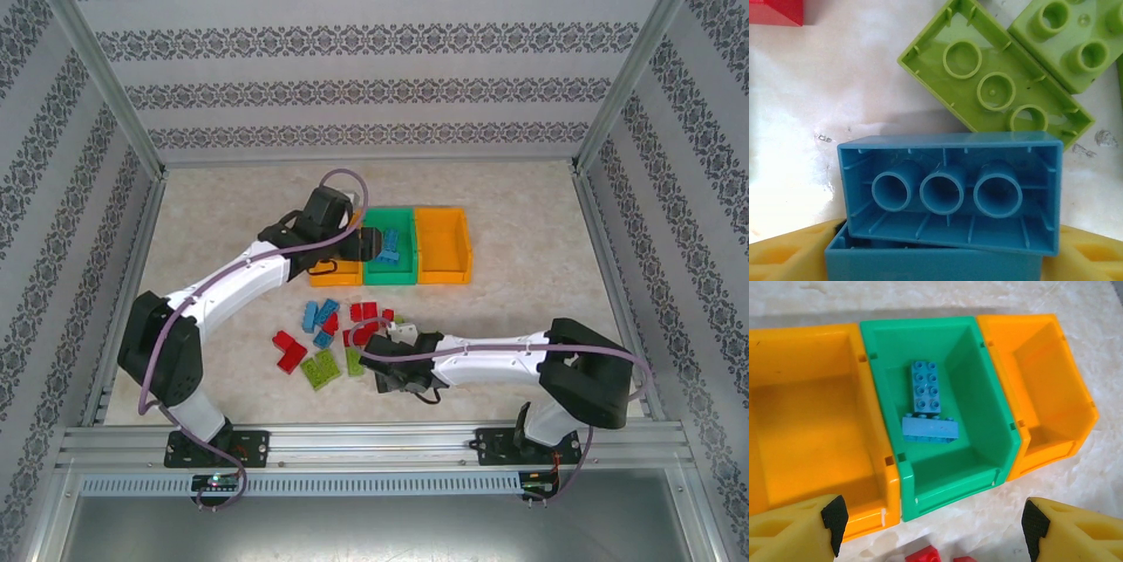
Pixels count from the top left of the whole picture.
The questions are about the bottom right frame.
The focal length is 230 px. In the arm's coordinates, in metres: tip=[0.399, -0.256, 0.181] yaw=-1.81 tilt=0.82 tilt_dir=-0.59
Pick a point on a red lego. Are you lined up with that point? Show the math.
Red lego: pixel (924, 554)
Spot straight below the gripper: (889, 500)
Gap right in the image ≈ 0.046 m
Gap up in the image ≈ -0.053 m
Image right, in the arm's axes = (cos(yaw), sin(yaw)) = (cos(-1.81), sin(-1.81)) = (-0.237, -0.972)
Image up, in the arm's axes = (-sin(yaw), cos(yaw)) = (0.972, -0.237)
Move = gap right × image right + gap up × image up = 0.046 × (-0.237, -0.972) + (-0.053) × (0.972, -0.237) = (-0.062, -0.032) m
Goal = tip + move = (0.399, -0.256) + (-0.062, -0.032) = (0.337, -0.288) m
Length of the move = √((-0.062)² + (-0.032)²) = 0.070 m
Lined up (within 0.02 m)? 0.070 ≥ 0.02, so no
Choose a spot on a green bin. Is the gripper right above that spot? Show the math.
Green bin: pixel (997, 415)
Spot straight below the gripper: (889, 500)
Gap right in the image ≈ 0.100 m
Gap up in the image ≈ 0.081 m
Image right, in the arm's axes = (cos(yaw), sin(yaw)) = (cos(-1.81), sin(-1.81)) = (-0.237, -0.972)
Image up, in the arm's axes = (-sin(yaw), cos(yaw)) = (0.972, -0.237)
Move = gap right × image right + gap up × image up = 0.100 × (-0.237, -0.972) + 0.081 × (0.972, -0.237) = (0.055, -0.116) m
Goal = tip + move = (0.399, -0.256) + (0.055, -0.116) = (0.454, -0.372) m
Length of the move = √(0.055² + (-0.116)²) = 0.128 m
Lined up (within 0.02 m)? 0.128 ≥ 0.02, so no
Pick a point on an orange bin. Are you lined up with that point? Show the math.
Orange bin: pixel (807, 427)
Spot straight below the gripper: (889, 500)
Gap right in the image ≈ -0.080 m
Gap up in the image ≈ 0.069 m
Image right, in the arm's axes = (cos(yaw), sin(yaw)) = (cos(-1.81), sin(-1.81)) = (-0.237, -0.972)
Image up, in the arm's axes = (-sin(yaw), cos(yaw)) = (0.972, -0.237)
Move = gap right × image right + gap up × image up = -0.080 × (-0.237, -0.972) + 0.069 × (0.972, -0.237) = (0.086, 0.061) m
Goal = tip + move = (0.399, -0.256) + (0.086, 0.061) = (0.485, -0.195) m
Length of the move = √(0.086² + 0.061²) = 0.105 m
Lined up (within 0.02 m)? 0.105 ≥ 0.02, so no
